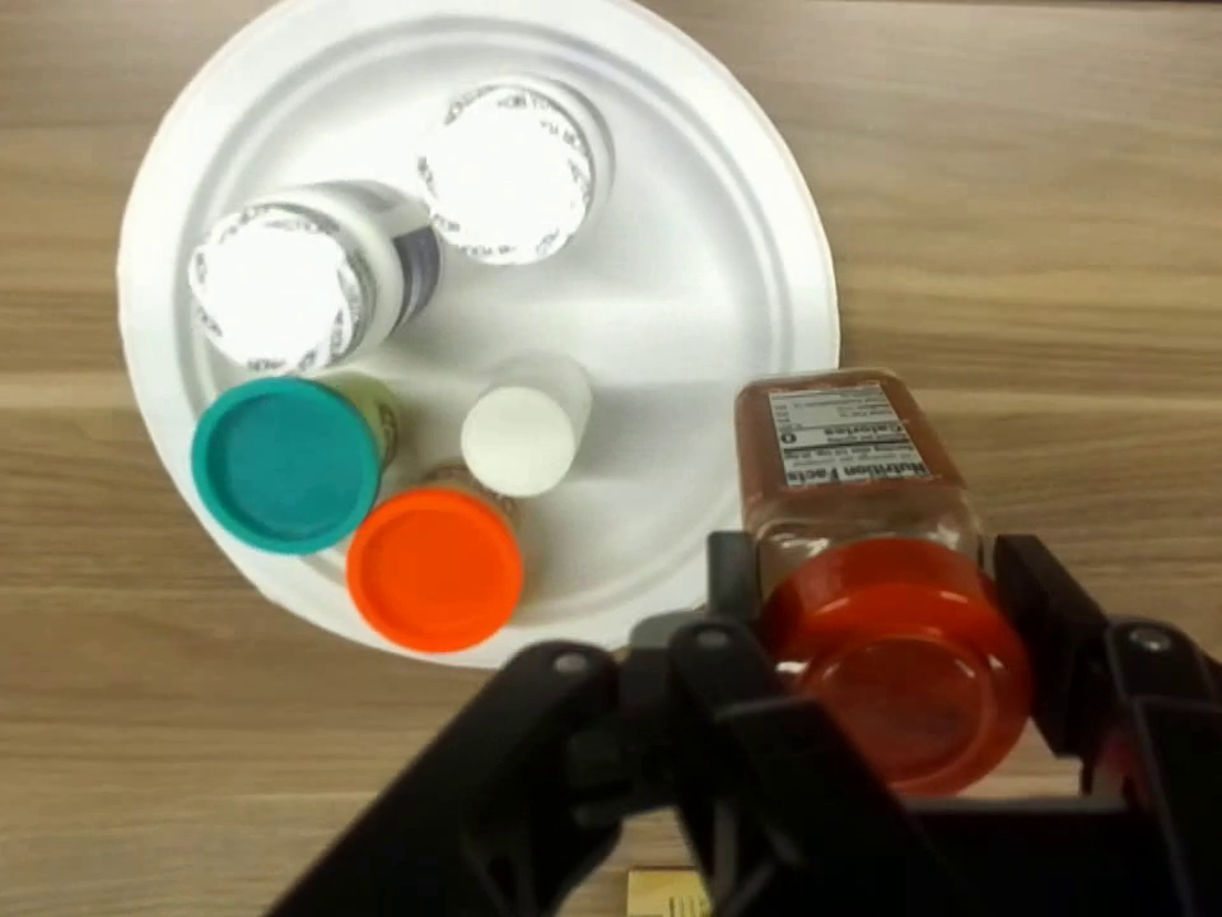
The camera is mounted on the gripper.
The estimated width of the orange-lidded cup is 5.1 cm.
Measured point to point, the white plate at (703, 266) and the orange-lidded cup at (434, 568) are 12.6 cm apart.
The depth of the white plate is 30.3 cm.
